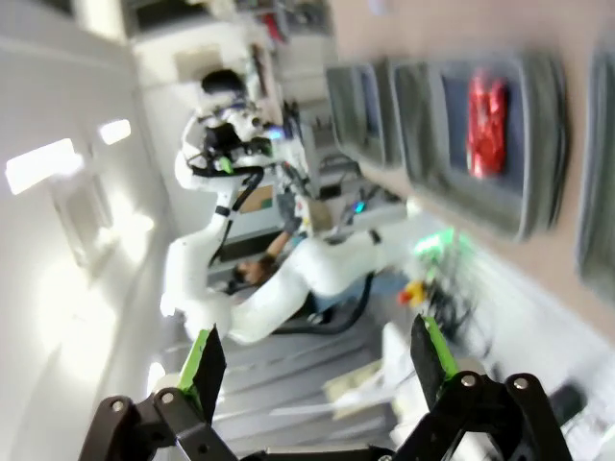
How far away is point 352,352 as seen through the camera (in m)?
4.00

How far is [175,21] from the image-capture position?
185.33 inches

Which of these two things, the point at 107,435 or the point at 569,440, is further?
the point at 569,440

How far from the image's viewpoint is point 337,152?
238.2 centimetres

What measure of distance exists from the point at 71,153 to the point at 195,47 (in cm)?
339.9

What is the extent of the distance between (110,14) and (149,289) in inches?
169.80

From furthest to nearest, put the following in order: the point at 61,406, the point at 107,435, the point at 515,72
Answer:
1. the point at 61,406
2. the point at 515,72
3. the point at 107,435

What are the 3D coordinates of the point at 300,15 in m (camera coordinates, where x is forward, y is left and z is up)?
(2.812, 0.058, 2.063)

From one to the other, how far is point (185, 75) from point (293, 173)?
151.58 inches

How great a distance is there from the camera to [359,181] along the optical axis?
2.49m

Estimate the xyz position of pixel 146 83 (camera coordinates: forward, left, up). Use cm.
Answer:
(498.8, 263.0, 255.6)

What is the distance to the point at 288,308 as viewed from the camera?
0.92 meters

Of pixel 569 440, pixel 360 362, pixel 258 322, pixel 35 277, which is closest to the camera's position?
pixel 569 440

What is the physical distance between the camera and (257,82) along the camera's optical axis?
85.58 inches

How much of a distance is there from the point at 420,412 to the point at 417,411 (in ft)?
0.09

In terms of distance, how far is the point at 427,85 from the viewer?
0.54 metres

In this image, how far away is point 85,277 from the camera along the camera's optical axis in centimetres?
243.9

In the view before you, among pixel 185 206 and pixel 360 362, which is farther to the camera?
pixel 185 206

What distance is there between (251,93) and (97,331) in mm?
2169

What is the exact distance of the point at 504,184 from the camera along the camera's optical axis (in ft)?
1.49

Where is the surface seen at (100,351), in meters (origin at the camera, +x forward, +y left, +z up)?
(2.339, 1.619, -0.884)

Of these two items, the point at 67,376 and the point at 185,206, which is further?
the point at 185,206

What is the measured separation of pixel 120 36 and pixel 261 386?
17.972 ft
